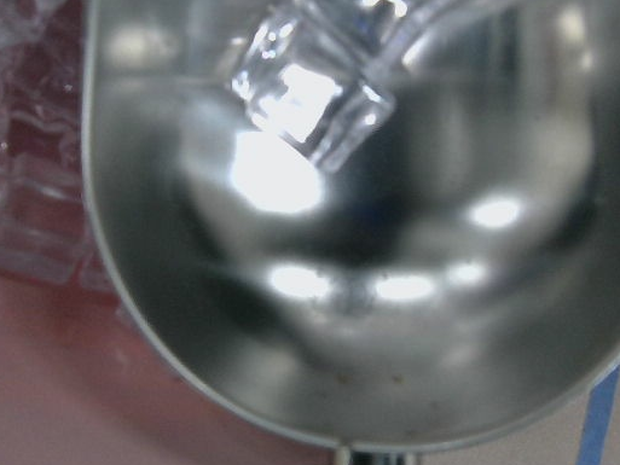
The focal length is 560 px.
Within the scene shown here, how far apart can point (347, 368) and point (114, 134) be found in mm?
59

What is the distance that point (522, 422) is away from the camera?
91 millimetres

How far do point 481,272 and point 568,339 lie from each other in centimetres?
1.9

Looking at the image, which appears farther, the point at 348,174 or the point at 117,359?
the point at 117,359

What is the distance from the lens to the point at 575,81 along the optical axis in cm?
10.4

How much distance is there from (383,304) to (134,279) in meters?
0.046

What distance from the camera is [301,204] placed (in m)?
0.111

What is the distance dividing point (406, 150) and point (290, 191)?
2.4 centimetres

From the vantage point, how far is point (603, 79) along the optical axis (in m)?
0.101

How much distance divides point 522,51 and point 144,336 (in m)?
0.087

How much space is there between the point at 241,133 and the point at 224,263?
2.6 centimetres

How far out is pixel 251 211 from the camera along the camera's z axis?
4.34 inches

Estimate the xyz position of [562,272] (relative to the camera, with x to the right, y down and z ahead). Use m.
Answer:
(0.045, 0.007, 0.100)

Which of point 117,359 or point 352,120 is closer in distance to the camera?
point 352,120

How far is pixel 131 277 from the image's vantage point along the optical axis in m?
0.097

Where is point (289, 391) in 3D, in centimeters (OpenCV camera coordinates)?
(-0.4, 2.8, 9.7)

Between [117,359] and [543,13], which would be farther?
[117,359]

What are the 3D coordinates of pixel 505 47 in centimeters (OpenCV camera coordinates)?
(3.7, -3.5, 10.7)

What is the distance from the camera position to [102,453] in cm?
11.2

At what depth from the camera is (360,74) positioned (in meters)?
0.111

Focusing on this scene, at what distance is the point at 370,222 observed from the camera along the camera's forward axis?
110 millimetres
